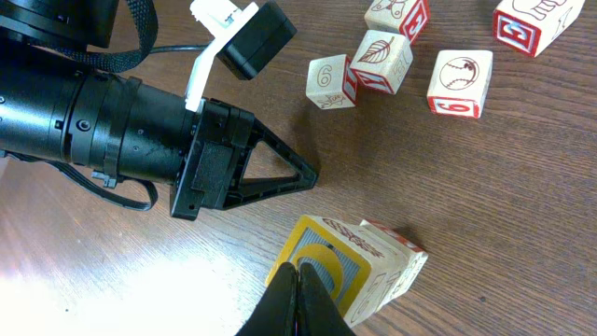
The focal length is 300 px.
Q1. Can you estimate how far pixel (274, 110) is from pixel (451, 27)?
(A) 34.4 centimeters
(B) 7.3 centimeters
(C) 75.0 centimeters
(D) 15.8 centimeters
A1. (D) 15.8 centimeters

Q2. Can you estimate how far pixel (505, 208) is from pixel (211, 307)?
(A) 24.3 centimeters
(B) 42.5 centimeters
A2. (A) 24.3 centimeters

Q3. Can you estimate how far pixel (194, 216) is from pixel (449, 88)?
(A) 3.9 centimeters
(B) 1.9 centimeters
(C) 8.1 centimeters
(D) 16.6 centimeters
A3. (D) 16.6 centimeters

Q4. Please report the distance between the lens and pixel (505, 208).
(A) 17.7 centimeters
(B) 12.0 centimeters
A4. (A) 17.7 centimeters

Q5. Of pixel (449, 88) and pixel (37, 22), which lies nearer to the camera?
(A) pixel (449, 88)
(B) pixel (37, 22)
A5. (B) pixel (37, 22)

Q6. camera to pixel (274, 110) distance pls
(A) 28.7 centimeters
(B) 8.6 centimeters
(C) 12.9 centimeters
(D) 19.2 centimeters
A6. (A) 28.7 centimeters

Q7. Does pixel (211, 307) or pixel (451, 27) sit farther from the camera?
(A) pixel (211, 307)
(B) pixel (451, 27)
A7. (A) pixel (211, 307)

